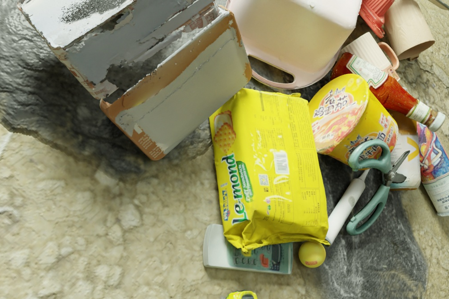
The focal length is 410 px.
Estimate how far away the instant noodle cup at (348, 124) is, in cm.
67.2
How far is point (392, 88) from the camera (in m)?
0.68
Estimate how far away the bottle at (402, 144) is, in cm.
75.5
